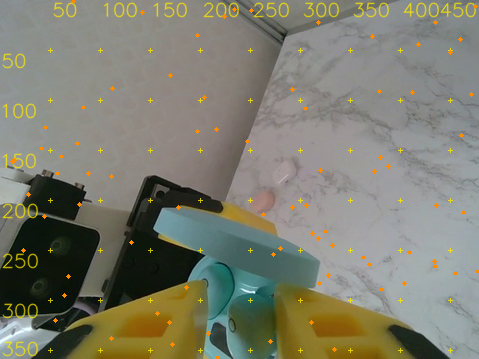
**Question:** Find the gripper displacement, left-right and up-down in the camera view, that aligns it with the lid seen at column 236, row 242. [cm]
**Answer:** 0.2 centimetres left; 2.6 centimetres up

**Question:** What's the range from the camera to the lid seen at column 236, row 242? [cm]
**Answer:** ~7.5 centimetres

